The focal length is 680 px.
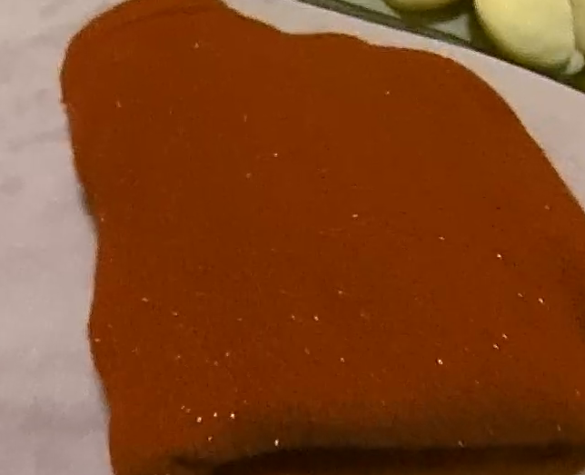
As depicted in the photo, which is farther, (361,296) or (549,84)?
(549,84)

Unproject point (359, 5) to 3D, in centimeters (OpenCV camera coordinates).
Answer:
(9.8, -31.0, 87.0)

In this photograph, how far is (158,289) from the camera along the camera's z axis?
8.58 inches

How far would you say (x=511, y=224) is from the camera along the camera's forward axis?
25.6 centimetres

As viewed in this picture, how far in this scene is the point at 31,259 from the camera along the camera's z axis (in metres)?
0.305

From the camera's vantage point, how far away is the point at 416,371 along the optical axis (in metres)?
0.203

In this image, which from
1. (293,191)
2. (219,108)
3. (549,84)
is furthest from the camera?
(549,84)

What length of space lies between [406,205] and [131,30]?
0.615 ft

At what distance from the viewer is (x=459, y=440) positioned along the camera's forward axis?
0.709 ft

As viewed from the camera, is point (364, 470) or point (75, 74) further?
point (75, 74)

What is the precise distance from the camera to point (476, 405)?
20.9cm

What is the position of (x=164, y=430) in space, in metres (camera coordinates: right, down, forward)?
(-0.036, 0.055, 0.186)

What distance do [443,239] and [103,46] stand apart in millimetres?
210

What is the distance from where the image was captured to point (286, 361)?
0.648 feet

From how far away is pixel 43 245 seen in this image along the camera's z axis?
12.34 inches

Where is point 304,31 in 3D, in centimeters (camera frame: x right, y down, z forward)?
(1.5, -17.0, 54.2)

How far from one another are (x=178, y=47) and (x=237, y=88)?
49mm

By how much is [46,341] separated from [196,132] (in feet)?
0.357

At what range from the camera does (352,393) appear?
196 mm

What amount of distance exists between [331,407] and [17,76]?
33.6cm

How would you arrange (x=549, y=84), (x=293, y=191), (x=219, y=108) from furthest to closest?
1. (x=549, y=84)
2. (x=219, y=108)
3. (x=293, y=191)

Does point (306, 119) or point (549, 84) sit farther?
point (549, 84)

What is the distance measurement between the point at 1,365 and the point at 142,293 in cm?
8.5
